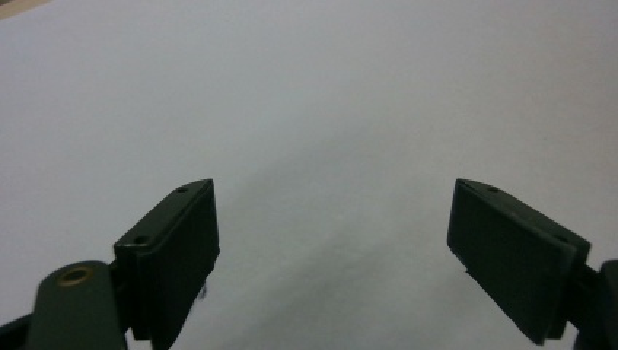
The spot at (184, 181) and the spot at (528, 317) differ in depth, and the closer of them is the spot at (528, 317).
Measured from the camera, the spot at (130, 50) is twenty-four centimetres away.
The picture puts the spot at (165, 236) at a depth of six centimetres.
The camera depth at the spot at (174, 148) is eighteen centimetres.
Checking the spot at (292, 31) against the spot at (300, 159), the farther from the camera turns out to be the spot at (292, 31).
Going straight from the spot at (292, 31) to the spot at (528, 317) covers twenty-two centimetres.
The Euclidean distance from the spot at (184, 181) to the spot at (165, 236) measures eleven centimetres.
The spot at (130, 50) and the spot at (300, 159) are seventeen centimetres apart.
